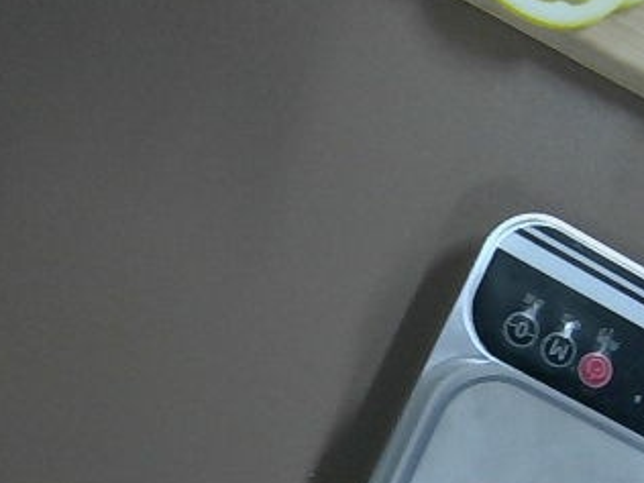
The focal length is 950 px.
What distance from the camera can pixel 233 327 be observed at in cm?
31.5

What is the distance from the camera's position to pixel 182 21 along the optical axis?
32.1cm

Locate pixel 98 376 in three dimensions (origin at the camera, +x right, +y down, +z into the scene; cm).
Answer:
(-7.3, 4.4, 30.5)

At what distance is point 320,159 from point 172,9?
69 millimetres

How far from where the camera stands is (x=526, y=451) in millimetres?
293

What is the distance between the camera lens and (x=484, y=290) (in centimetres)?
31.1

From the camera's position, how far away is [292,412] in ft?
1.036

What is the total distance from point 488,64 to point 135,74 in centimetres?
12.1

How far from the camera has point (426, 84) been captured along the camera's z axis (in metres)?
0.335

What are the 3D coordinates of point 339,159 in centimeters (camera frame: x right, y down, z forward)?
(0.6, -2.7, 32.7)

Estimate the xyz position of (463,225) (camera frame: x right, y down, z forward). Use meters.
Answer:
(0.049, -0.005, 0.333)

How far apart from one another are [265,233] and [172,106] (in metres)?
0.051

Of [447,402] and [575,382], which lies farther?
[575,382]

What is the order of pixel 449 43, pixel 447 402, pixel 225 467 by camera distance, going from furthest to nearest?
pixel 449 43
pixel 225 467
pixel 447 402

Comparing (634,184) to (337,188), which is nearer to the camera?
(337,188)

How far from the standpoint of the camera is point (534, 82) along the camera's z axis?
0.343 metres

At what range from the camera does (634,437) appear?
0.992ft

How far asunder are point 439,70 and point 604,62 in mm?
57

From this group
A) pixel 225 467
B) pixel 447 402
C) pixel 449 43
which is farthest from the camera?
pixel 449 43

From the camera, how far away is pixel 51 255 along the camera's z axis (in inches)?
12.04

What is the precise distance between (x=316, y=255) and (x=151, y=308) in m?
0.058

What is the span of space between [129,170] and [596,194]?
6.45 inches
